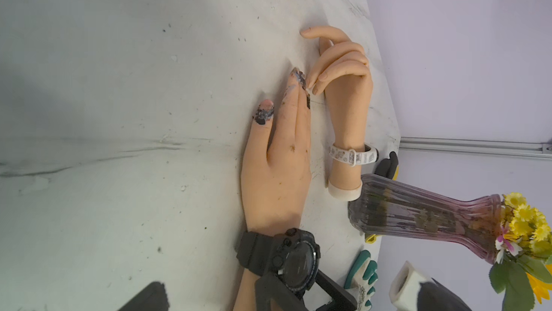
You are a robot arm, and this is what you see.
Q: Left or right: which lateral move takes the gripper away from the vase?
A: Left.
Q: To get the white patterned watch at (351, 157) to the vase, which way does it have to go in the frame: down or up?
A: Down.
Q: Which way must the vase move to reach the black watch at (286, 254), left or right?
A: Left.
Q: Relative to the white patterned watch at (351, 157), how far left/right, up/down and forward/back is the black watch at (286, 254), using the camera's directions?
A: Left: 79 mm, down: 72 mm and back: 113 mm.
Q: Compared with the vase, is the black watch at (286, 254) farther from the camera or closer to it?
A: Closer.
